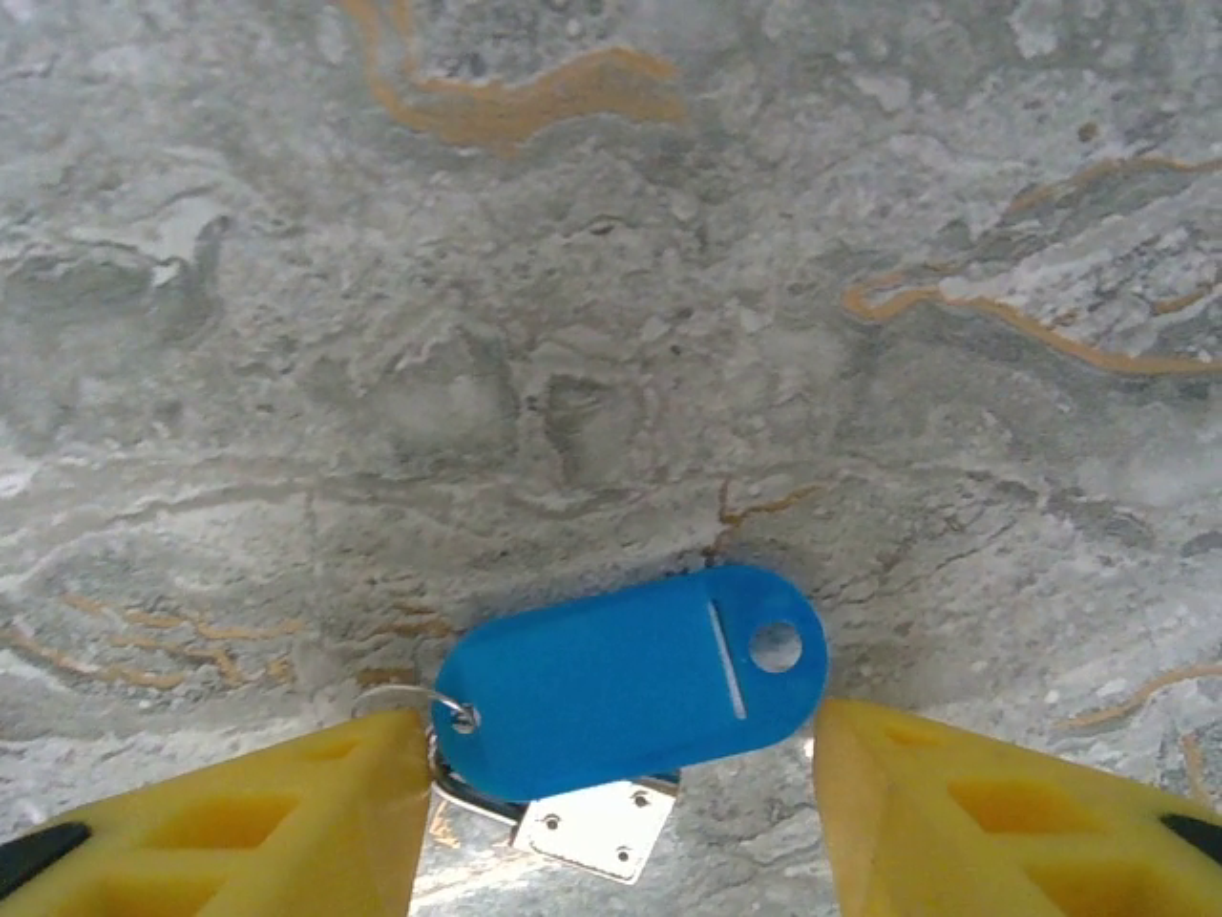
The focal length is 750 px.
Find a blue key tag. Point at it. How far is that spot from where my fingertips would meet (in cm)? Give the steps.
Where the fingertips would meet: at (622, 741), depth ≈ 9.3 cm
Blue key tag: at (631, 681), depth ≈ 9.2 cm
Ahead = object depth - fingertip depth = 9.2 - 9.3 = -0.1 cm
Right of the fingertips ≈ 0.1 cm
Down from the fingertips ≈ -0.8 cm
Straight-line distance = sqrt(ahead^2 + right^2 + down^2) = sqrt((-0.1)^2 + 0.1^2 + (-0.8)^2) = 0.8 cm
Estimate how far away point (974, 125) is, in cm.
8.1
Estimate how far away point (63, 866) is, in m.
0.06
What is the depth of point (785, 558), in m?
0.09
